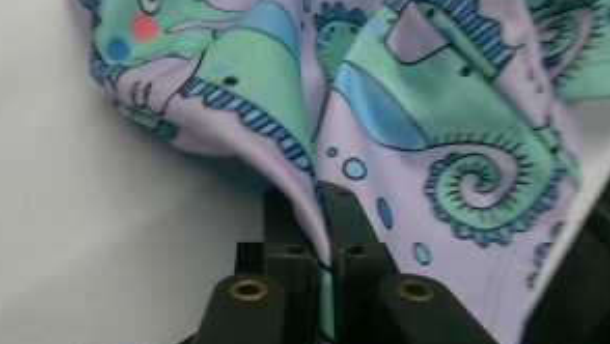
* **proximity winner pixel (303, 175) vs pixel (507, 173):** Pixel (303, 175).
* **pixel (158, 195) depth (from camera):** 12.0cm.
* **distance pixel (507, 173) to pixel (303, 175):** 10.1cm.
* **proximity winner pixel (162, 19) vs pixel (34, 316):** Pixel (34, 316).
